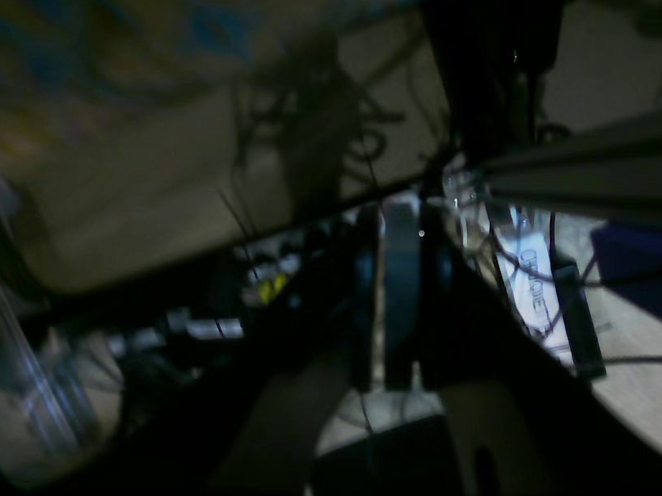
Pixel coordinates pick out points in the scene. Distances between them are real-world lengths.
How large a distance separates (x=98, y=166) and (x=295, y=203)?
346 mm

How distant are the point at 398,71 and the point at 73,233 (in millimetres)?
626

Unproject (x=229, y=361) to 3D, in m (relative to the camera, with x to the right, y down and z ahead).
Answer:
(-0.015, 0.017, 0.069)

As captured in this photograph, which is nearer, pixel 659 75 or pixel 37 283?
pixel 659 75

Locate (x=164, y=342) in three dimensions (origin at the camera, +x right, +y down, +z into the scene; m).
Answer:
(-0.277, 0.162, 0.794)

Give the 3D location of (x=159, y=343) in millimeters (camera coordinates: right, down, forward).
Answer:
(-286, 164, 795)

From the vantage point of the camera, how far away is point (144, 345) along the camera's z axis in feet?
2.63

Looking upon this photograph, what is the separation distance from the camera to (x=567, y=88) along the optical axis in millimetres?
670

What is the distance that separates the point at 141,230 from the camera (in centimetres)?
82.2

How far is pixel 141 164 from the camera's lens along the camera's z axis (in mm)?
808

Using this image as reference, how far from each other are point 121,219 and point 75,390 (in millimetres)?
314

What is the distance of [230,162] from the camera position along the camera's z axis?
2.548 ft

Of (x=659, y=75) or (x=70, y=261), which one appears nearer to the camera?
(x=659, y=75)

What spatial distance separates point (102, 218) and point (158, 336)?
229mm

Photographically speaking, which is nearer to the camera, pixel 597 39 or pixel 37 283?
pixel 597 39

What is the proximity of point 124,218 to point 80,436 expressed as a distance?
40.5cm

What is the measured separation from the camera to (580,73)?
664 millimetres

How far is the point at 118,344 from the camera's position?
0.81 meters

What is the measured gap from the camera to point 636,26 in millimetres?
639

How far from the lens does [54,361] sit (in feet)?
2.74

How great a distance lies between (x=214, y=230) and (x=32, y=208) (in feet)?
1.06
